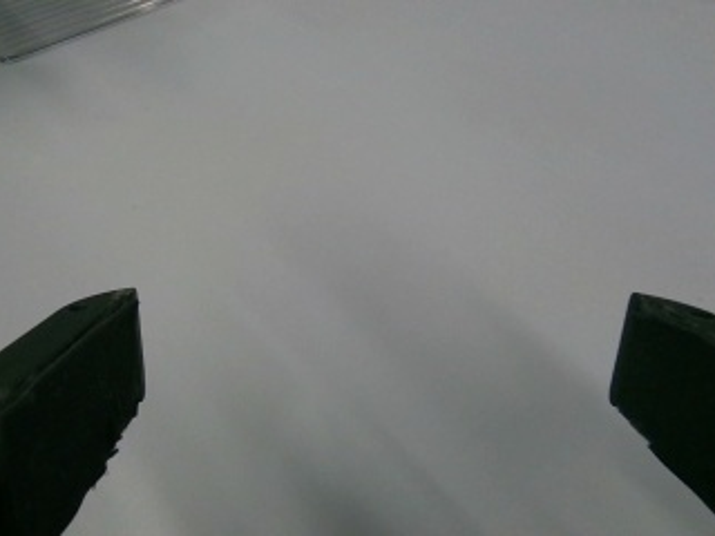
[INFO] the spot at (x=568, y=206) vs the spot at (x=595, y=407) farther: spot at (x=568, y=206)
[INFO] real distance the spot at (x=461, y=83) to the spot at (x=568, y=206) (cm): 9.8
[INFO] the spot at (x=662, y=271) depth estimate (cm): 18.6
[INFO] the spot at (x=461, y=83) rearward offset from the spot at (x=555, y=177) (cm): 4.6
[INFO] farther from viewpoint the spot at (x=588, y=110) vs the spot at (x=506, y=331): spot at (x=588, y=110)
